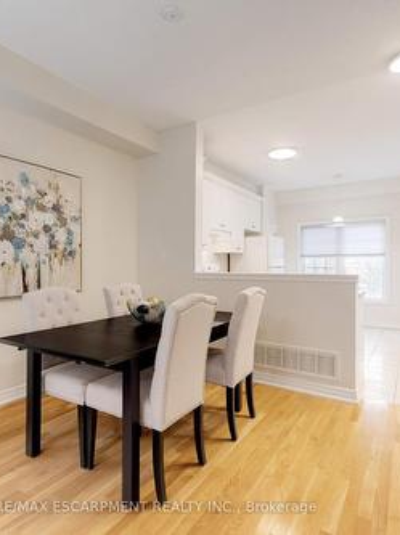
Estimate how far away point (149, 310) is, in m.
2.48
